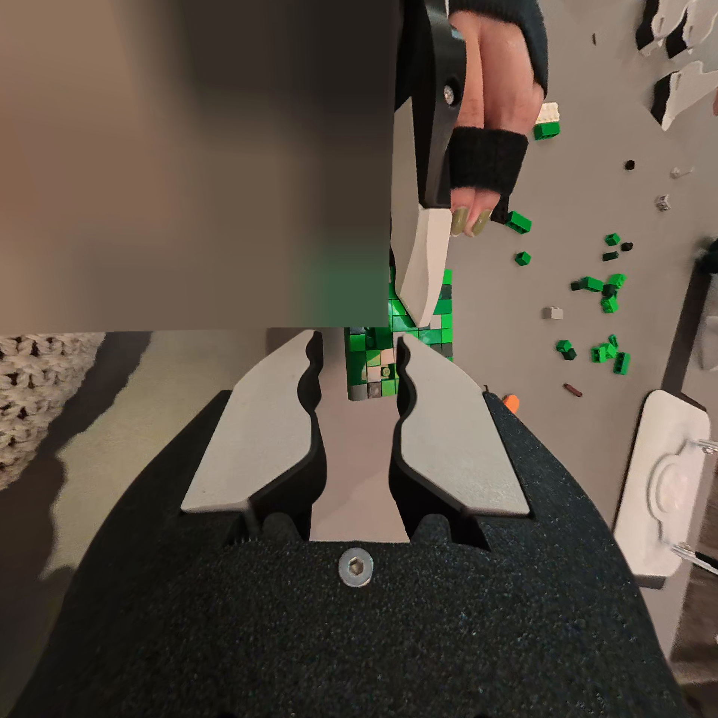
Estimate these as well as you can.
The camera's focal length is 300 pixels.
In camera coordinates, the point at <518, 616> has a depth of 44mm.
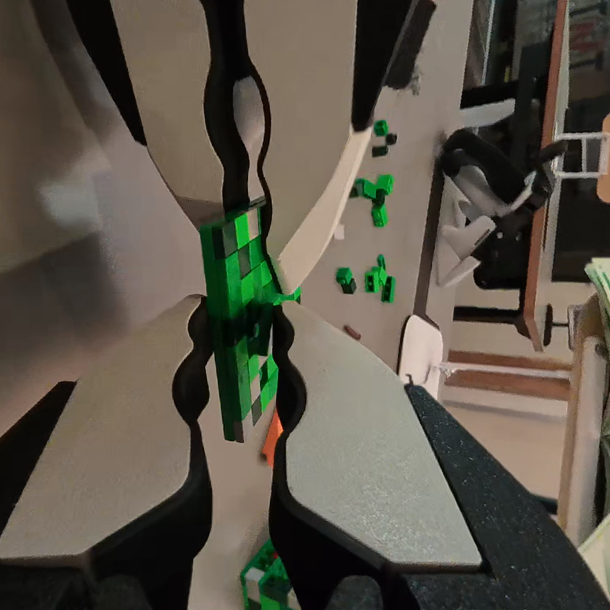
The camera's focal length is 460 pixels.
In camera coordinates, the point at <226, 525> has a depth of 241mm.
